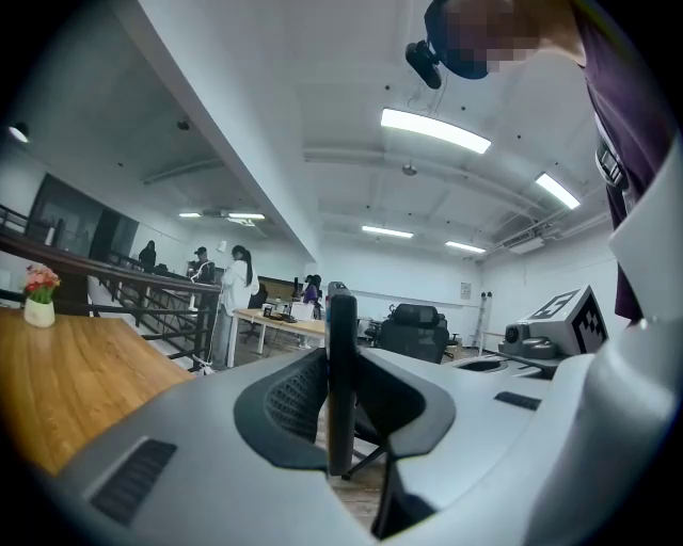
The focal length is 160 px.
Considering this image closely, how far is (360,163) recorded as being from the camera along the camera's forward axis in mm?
2547

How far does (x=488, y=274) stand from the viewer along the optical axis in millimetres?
4672

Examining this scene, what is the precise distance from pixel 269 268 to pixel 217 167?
10.651 ft

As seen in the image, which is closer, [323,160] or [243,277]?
[243,277]

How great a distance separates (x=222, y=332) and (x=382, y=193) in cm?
396.4

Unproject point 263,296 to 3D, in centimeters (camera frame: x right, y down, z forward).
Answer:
(-172.6, 55.3, 330.4)

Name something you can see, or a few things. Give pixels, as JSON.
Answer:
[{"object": "remote", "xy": [342, 373]}]

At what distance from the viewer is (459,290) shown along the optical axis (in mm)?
4896

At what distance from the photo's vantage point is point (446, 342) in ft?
3.521

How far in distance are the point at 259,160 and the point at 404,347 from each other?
2333 mm

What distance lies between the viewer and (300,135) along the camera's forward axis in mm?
2175

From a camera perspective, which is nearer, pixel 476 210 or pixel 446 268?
pixel 476 210

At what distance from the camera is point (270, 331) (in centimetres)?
387.6

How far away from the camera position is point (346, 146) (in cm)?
240.2

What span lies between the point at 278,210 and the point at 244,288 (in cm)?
118.1

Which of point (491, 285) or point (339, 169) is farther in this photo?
point (491, 285)

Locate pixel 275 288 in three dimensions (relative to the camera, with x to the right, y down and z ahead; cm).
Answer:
(-205.3, 51.9, 478.8)

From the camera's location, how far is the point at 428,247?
491.1 centimetres
